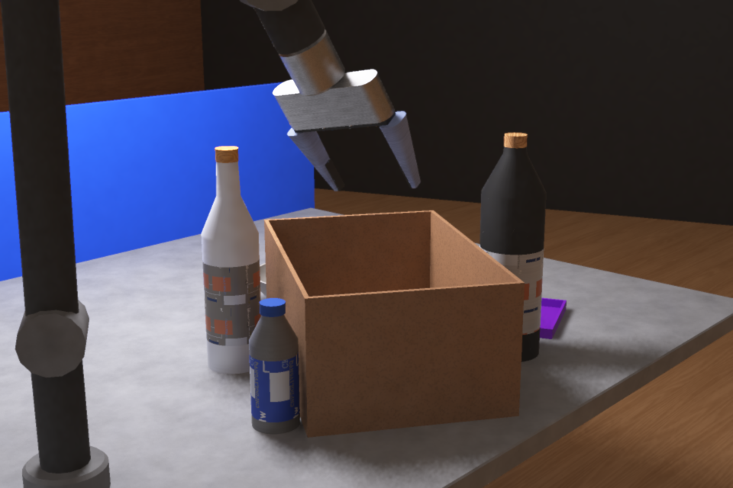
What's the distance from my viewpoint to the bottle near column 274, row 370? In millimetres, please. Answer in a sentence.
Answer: It's 1132 millimeters away.
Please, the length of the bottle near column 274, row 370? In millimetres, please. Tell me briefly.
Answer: Somewhere around 159 millimeters.
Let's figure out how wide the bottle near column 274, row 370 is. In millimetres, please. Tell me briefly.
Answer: Close to 55 millimeters.
